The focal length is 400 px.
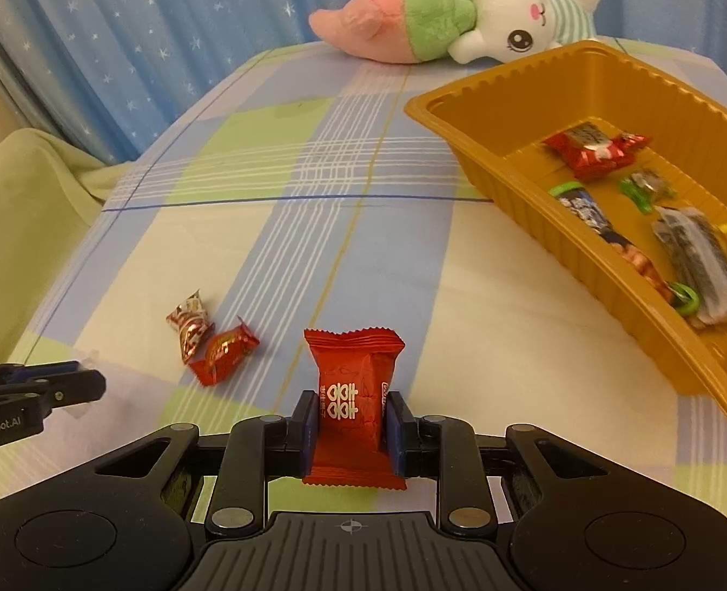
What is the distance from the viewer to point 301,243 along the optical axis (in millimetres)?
292

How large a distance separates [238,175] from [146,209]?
116 millimetres

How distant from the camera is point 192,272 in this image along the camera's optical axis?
305mm

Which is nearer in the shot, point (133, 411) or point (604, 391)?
point (604, 391)

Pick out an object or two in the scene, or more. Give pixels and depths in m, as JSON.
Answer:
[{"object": "orange tray", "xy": [524, 87], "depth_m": 0.266}, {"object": "plush toy", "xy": [460, 17], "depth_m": 0.358}, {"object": "red pillow-pack snack", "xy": [354, 401], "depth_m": 0.133}]

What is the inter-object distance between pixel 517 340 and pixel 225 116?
1.512 ft

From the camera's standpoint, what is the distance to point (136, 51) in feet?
2.530

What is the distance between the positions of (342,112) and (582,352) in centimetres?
33.3

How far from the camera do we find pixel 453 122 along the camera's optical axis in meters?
0.260

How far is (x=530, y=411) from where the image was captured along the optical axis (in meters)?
0.182

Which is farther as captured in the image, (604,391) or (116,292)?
(116,292)

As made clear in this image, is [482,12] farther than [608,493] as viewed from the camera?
Yes

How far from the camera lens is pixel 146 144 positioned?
1.015 metres

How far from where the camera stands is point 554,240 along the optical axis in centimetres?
21.0

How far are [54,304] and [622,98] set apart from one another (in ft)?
1.912

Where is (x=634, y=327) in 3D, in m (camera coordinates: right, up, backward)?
(0.139, -0.015, -0.174)

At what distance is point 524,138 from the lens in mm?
287

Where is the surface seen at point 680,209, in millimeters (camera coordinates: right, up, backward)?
(209, 58, -202)
